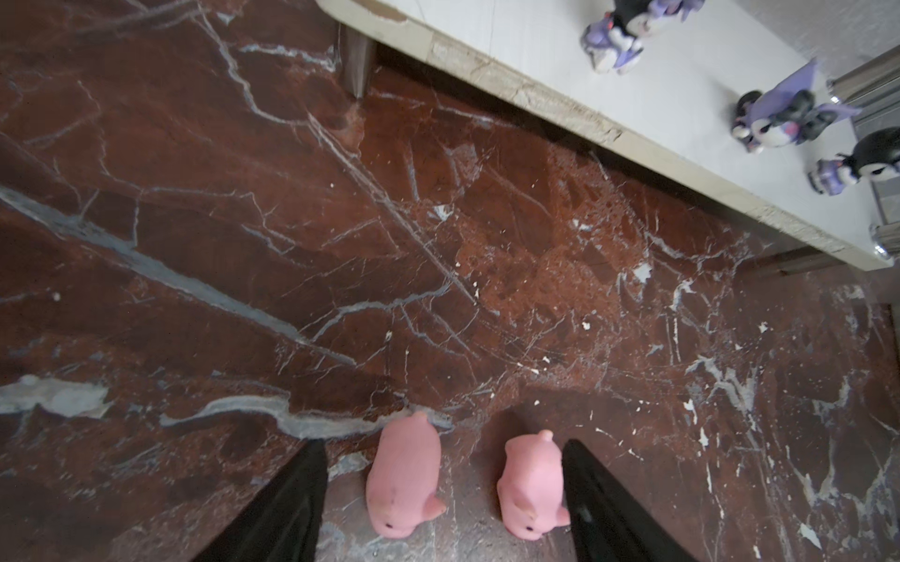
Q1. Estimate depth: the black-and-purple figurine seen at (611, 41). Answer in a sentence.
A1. Looking through the camera, the black-and-purple figurine seen at (611, 41) is about 0.173 m away.

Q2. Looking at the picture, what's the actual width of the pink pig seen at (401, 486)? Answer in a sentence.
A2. The estimated width of the pink pig seen at (401, 486) is 0.031 m.

